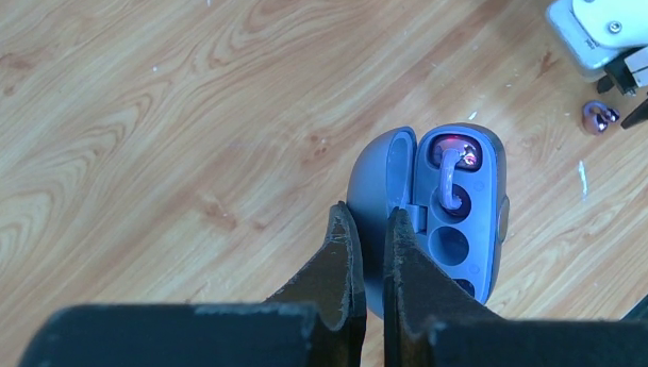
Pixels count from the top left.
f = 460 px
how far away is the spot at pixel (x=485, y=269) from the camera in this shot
13.4 cm
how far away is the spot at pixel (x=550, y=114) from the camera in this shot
34.9 cm
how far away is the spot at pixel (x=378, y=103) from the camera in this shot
35.2 cm
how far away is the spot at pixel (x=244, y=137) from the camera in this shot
35.6 cm
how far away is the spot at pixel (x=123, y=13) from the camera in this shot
35.1 cm
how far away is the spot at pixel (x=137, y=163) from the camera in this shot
35.8 cm
